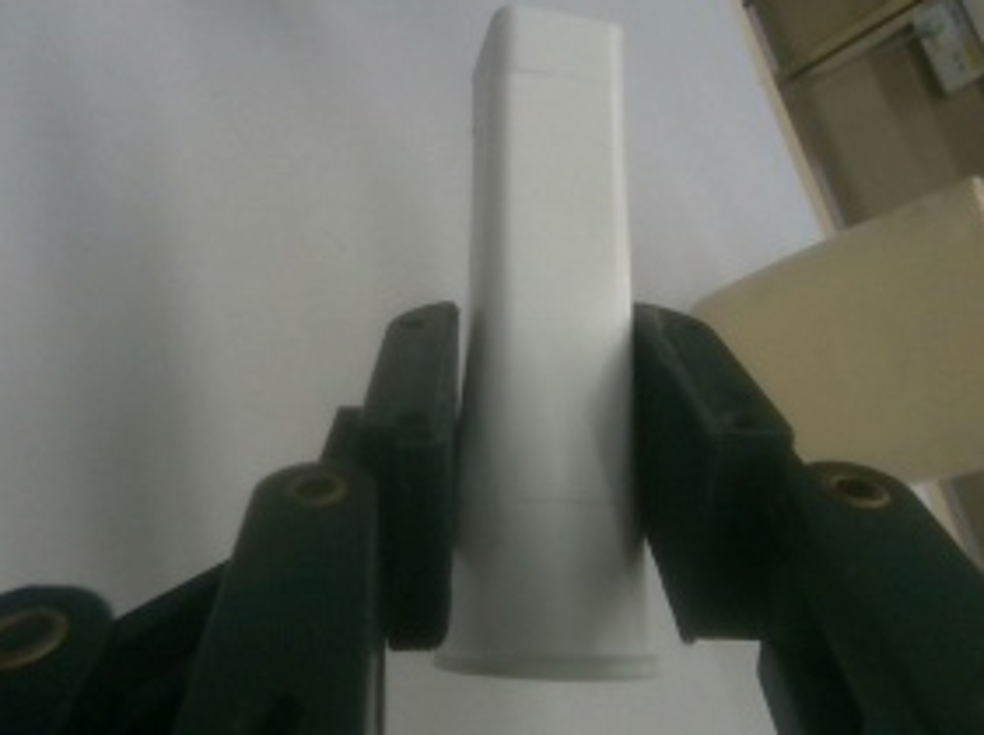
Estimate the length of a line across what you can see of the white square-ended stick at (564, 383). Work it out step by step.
Actual size ~ 7.6 cm
Endpoints: (546, 676), (587, 19)
Size in pixels = sqrt((587 - 546)**2 + (676 - 19)**2) = 658 px
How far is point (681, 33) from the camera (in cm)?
41.6
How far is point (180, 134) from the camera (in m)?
0.18
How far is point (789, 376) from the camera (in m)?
0.25
